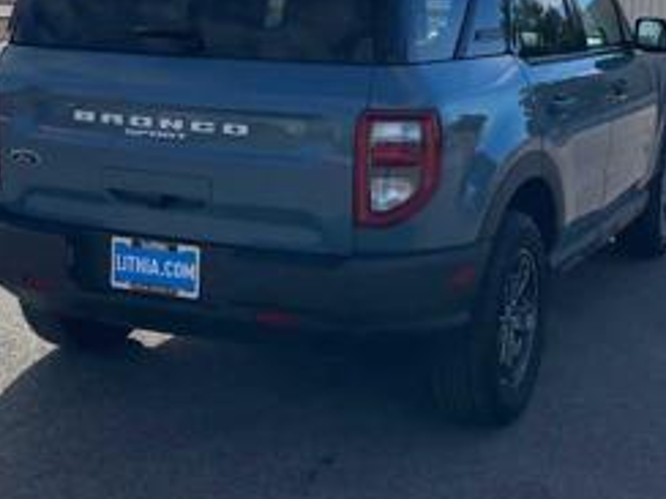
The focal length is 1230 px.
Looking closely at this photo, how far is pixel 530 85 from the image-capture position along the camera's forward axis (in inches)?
178

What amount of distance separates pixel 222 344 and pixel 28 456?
1354 mm

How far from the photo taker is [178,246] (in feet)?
13.0

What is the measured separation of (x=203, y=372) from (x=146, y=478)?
3.36 feet

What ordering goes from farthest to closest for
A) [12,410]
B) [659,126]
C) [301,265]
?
[659,126]
[12,410]
[301,265]

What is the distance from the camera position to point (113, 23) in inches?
162

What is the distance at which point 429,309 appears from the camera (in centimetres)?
391

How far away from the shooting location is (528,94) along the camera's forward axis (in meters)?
4.47

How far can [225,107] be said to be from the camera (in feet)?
12.5

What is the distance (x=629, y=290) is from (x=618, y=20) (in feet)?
4.49

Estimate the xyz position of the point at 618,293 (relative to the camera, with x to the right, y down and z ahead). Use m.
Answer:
(1.43, 0.22, 6.28)

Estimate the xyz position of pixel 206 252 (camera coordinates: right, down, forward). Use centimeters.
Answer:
(-40, 1, 392)

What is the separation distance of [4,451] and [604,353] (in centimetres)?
257

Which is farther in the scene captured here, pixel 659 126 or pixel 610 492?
pixel 659 126

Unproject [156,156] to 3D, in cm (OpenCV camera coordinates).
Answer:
(-57, -30, 394)

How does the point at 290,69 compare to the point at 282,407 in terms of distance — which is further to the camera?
the point at 282,407

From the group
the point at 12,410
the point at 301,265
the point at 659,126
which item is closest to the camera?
the point at 301,265

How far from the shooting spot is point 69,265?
13.4ft

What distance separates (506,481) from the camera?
4.07 meters

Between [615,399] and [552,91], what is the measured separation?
1208 millimetres

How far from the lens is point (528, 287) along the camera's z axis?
181 inches

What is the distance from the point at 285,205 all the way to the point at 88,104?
774 mm

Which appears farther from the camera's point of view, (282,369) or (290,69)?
(282,369)
